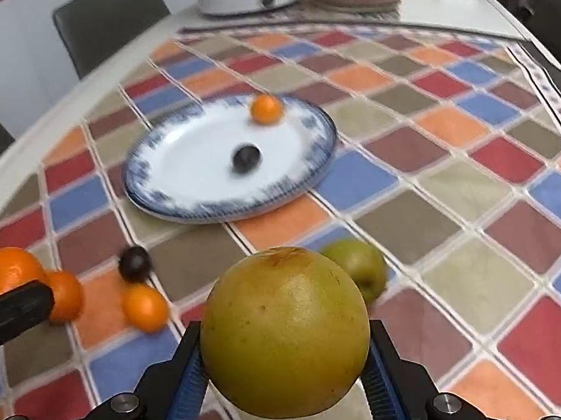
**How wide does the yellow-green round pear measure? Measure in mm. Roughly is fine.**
Best guess: 43 millimeters.

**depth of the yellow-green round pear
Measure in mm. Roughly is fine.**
I'd say 86 millimeters.

